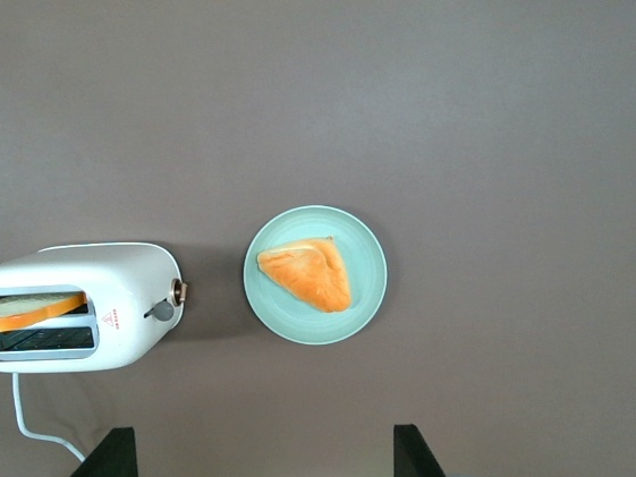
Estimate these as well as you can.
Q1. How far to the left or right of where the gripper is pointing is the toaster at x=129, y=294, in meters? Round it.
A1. 0.18 meters to the left

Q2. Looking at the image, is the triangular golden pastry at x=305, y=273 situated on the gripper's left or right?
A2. right

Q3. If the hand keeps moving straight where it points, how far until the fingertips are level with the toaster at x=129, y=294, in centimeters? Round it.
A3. about 33 centimeters

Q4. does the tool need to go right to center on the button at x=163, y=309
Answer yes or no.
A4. no

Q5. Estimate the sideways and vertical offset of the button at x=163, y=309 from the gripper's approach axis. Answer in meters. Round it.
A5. 0.15 meters to the left, 0.04 meters down

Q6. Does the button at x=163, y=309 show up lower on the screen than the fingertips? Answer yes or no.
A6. no

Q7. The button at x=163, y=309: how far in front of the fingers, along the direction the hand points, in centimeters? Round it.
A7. about 35 centimeters

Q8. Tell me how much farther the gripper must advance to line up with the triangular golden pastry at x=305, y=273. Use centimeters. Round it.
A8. about 43 centimeters

